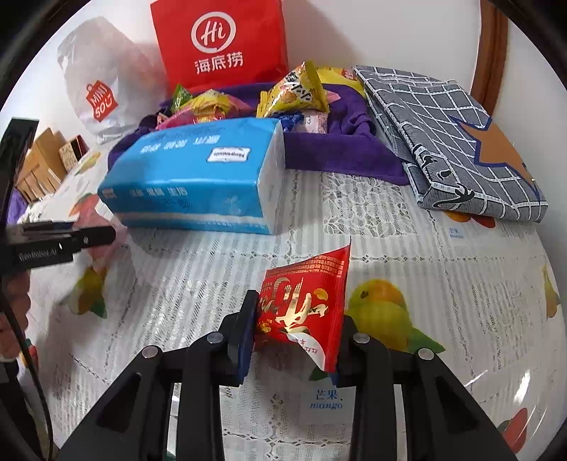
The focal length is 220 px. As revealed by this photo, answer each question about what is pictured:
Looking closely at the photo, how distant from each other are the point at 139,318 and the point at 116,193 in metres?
0.100

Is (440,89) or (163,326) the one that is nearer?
(163,326)

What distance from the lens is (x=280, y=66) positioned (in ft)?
0.925

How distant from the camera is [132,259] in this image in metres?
0.156

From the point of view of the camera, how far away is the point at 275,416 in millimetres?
89

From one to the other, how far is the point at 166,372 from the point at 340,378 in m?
0.063

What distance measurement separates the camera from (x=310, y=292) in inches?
3.38

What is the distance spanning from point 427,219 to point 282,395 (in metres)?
0.176

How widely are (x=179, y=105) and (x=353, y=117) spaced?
0.250 meters

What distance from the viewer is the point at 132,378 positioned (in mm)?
48

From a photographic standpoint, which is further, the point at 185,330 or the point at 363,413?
the point at 185,330

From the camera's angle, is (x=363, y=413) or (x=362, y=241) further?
(x=362, y=241)

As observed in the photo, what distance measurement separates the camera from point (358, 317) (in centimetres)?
12.3

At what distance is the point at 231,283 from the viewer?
0.142 meters

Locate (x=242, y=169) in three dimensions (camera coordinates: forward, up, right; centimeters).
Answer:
(12.1, 4.1, -2.7)

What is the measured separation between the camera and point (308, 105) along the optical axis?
0.706ft

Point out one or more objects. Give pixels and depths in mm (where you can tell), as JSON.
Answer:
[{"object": "red snack packet", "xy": [304, 304], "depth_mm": 83}, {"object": "red Haidilao bag", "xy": [220, 38]}, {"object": "folded grey checked cloth", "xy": [457, 141], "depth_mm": 209}]

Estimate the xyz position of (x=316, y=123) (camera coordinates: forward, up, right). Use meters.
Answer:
(0.225, 0.135, 0.033)
